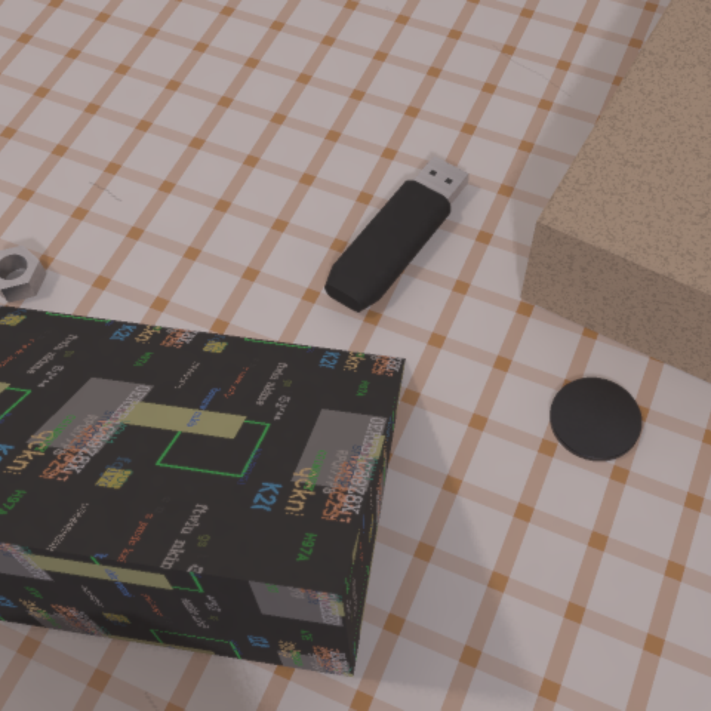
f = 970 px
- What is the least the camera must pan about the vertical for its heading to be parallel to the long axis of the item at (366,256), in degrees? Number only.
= 38
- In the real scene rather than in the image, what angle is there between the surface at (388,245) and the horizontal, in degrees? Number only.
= 0
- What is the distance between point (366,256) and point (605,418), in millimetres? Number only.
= 75
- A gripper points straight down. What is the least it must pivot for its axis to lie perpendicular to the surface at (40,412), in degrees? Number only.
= 37
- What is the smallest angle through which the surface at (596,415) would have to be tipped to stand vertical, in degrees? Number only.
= 90
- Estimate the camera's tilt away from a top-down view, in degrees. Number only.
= 30
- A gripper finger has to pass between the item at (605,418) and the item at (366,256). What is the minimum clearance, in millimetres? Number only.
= 52
